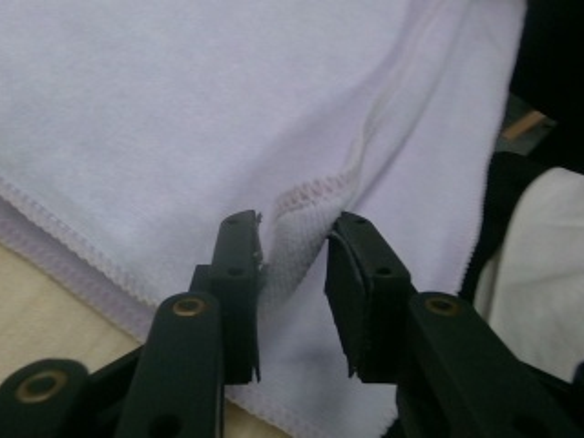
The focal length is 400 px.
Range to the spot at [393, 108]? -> 19.5 cm, roughly.
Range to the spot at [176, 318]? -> 6.5 cm, roughly.
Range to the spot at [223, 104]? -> 15.8 cm, roughly.
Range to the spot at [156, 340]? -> 6.0 cm, roughly.
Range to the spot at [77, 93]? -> 12.3 cm, roughly.
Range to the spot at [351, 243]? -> 9.0 cm, roughly.
